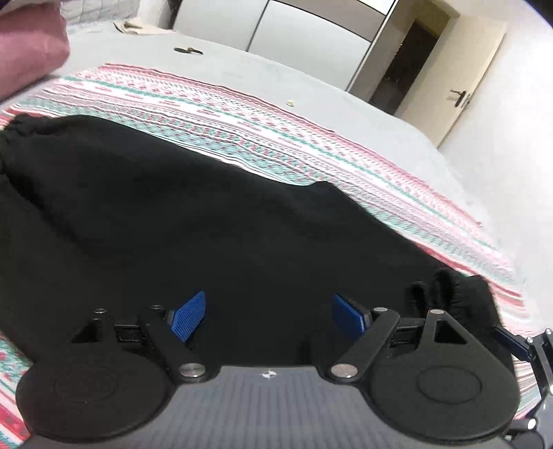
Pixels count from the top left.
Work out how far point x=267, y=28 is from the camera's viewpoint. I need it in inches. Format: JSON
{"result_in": 55.0}
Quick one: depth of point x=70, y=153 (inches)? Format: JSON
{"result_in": 6.5}
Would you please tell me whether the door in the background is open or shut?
The door is open.
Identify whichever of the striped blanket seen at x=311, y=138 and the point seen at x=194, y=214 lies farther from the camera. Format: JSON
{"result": "striped blanket"}
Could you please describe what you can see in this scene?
A large piece of black fabric is spread over a patterned cover with red, white and green stripes. Two dark gripper fingers with blue parts reach in from the bottom of the view. Something pink sits at the upper left, and there are pale cabinet-like panels and a door in the background.
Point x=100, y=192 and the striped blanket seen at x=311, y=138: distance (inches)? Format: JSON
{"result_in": 12.6}
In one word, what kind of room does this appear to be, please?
Bedroom
